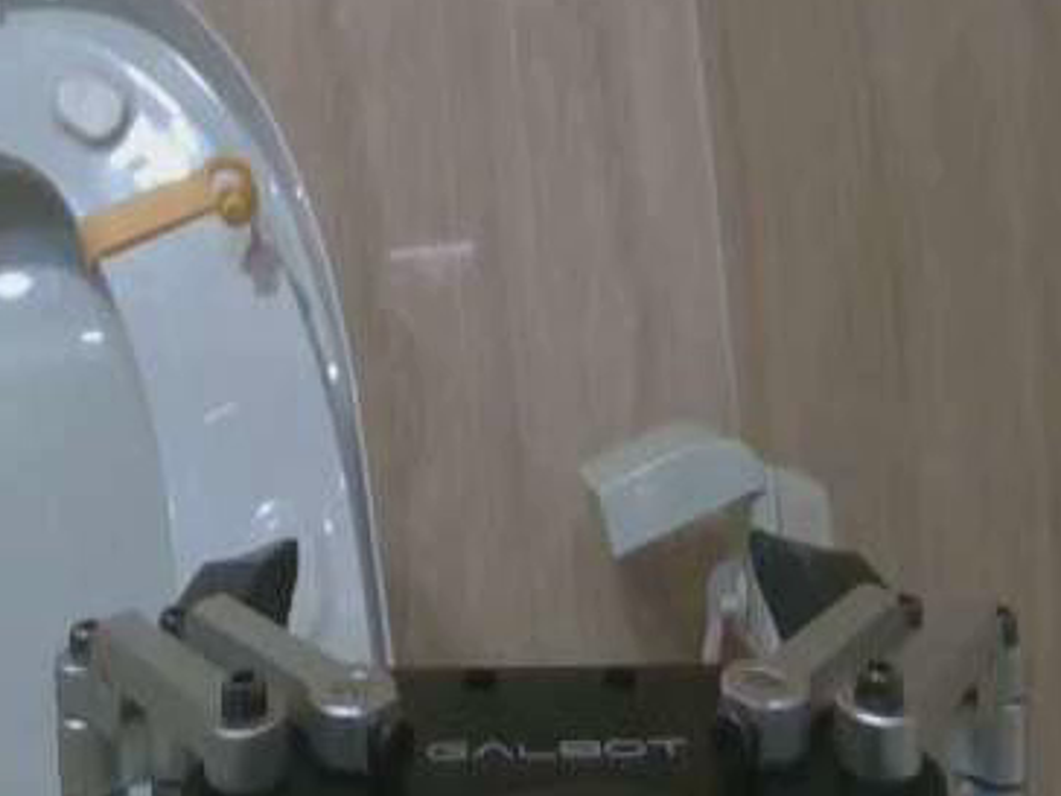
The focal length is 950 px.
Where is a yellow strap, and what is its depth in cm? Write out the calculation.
Location: (222, 188)
Edges: (80, 232), (254, 184)
Apparent size = sqrt((254 - 80)**2 + (232 - 184)**2) = 180 px
True size ~ 8.5 cm
Depth = focal length * true size / apparent size = 950 * 8.5 / 180 = 44.9 cm
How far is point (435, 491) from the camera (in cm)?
71.9
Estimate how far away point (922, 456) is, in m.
0.539
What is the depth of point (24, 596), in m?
0.456
